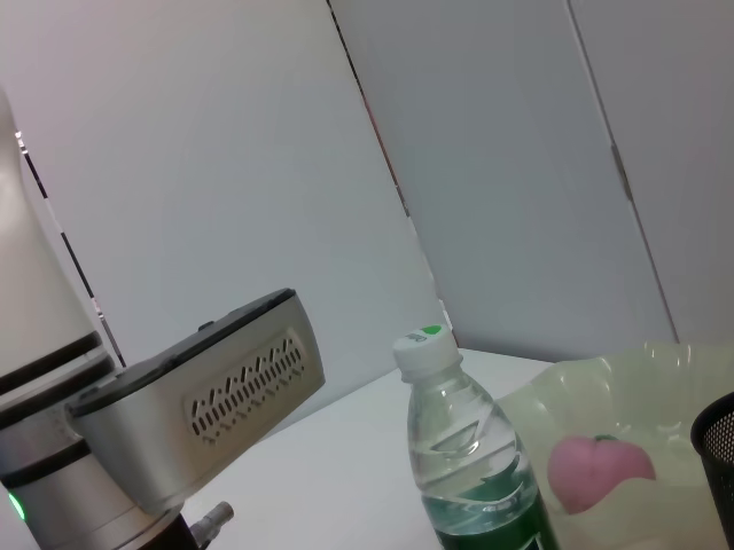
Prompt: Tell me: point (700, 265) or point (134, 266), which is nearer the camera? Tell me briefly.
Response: Comparing point (700, 265) with point (134, 266), the nearer to the camera is point (700, 265).

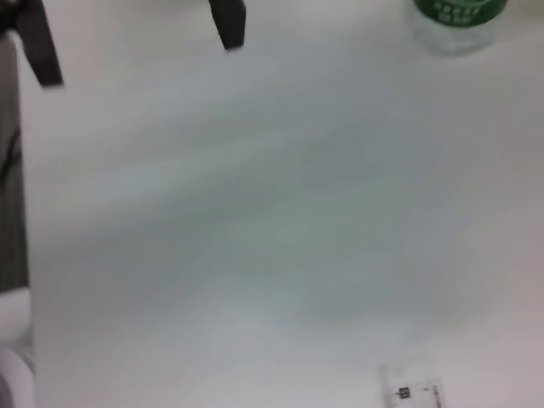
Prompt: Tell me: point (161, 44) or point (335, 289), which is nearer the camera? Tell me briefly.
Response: Comparing point (161, 44) with point (335, 289), the nearer to the camera is point (335, 289).

